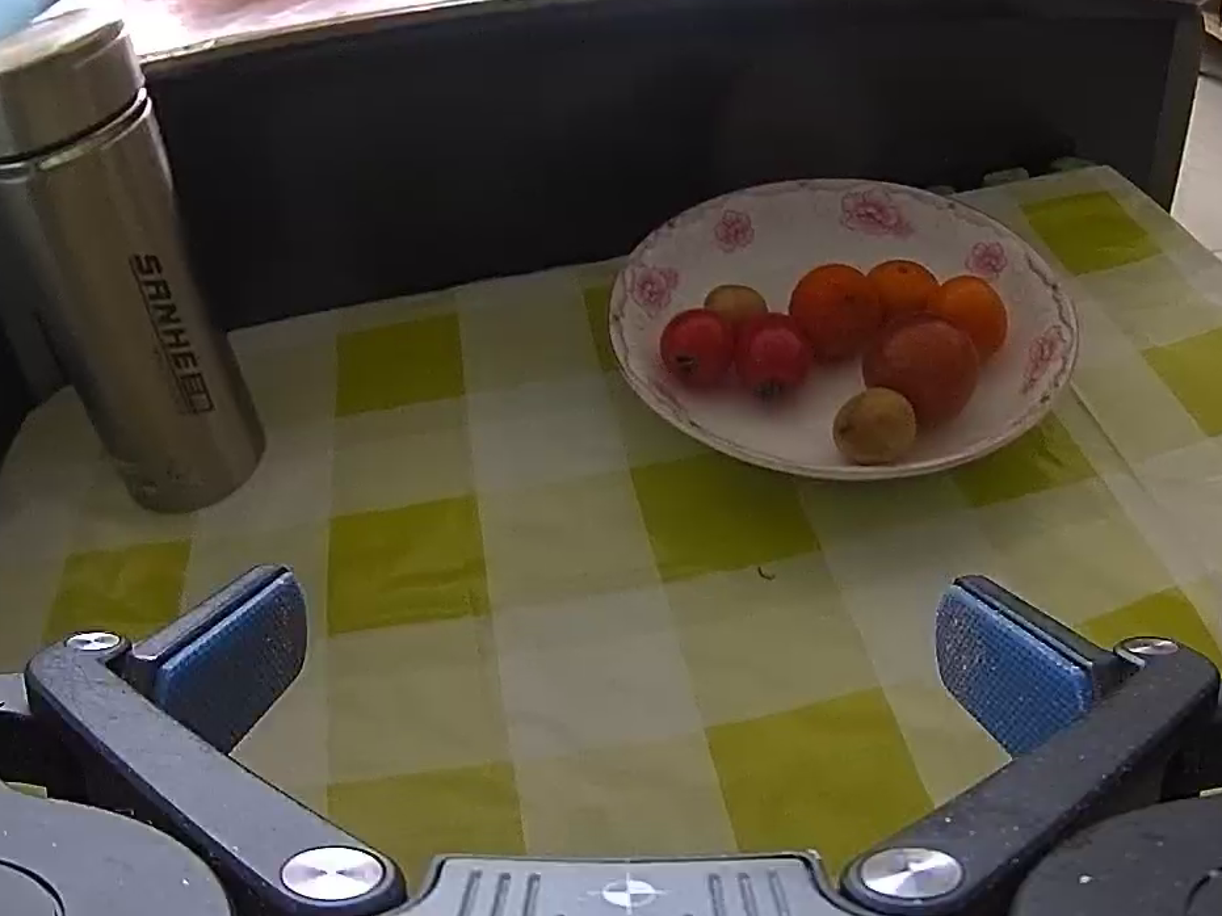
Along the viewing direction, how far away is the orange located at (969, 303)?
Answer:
35.6cm
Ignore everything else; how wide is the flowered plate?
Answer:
17.9cm
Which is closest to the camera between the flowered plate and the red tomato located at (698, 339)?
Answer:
the red tomato
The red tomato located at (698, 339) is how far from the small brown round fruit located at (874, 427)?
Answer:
7.6cm
